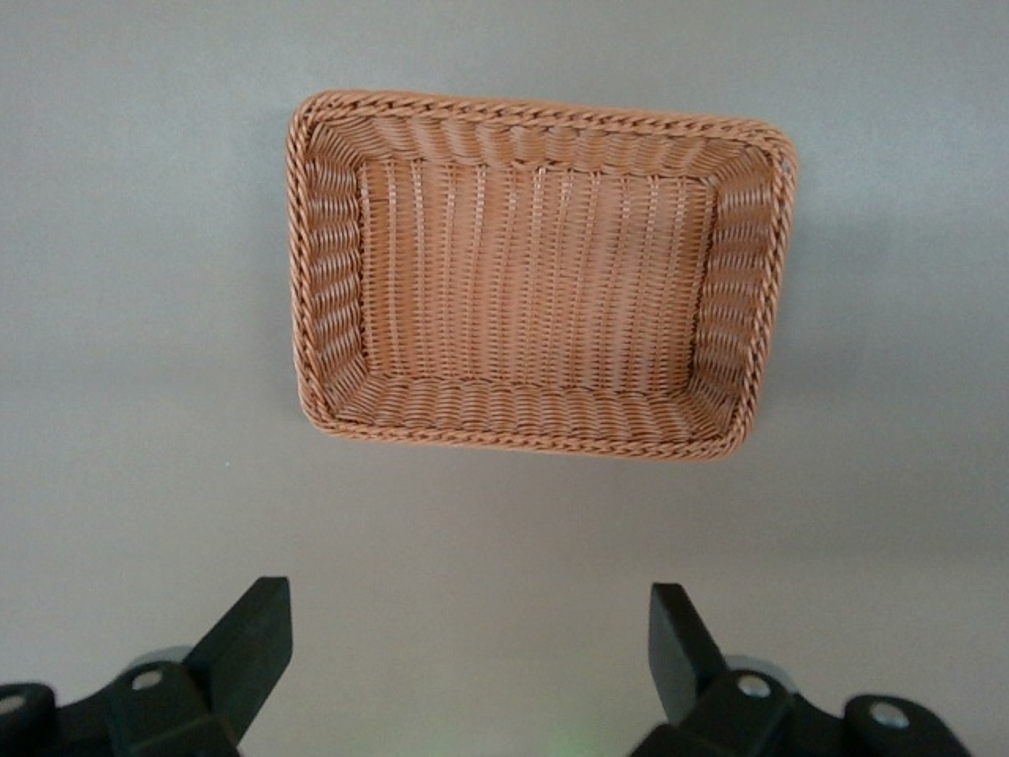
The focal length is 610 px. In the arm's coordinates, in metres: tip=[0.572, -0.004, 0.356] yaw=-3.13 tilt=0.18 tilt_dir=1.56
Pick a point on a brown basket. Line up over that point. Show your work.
Brown basket: pixel (536, 434)
Going straight down, the gripper lands at: (497, 346)
Error right in the image ≈ 0.029 m
Error up in the image ≈ -0.060 m
Image right, in the arm's axes = (cos(yaw), sin(yaw)) = (cos(-3.13), sin(-3.13)) = (-1.000, -0.012)
Image up, in the arm's axes = (-sin(yaw), cos(yaw)) = (0.012, -1.000)
Move = error right × image right + error up × image up = 0.029 × (-1.000, -0.012) + (-0.060) × (0.012, -1.000) = (-0.030, 0.060) m
Goal = tip + move = (0.572, -0.004) + (-0.030, 0.060) = (0.542, 0.056) m
Length of the move = √((-0.030)² + 0.060²) = 0.067 m
Lined up to begin with (within 0.02 m)? 0.067 ≥ 0.02, so no
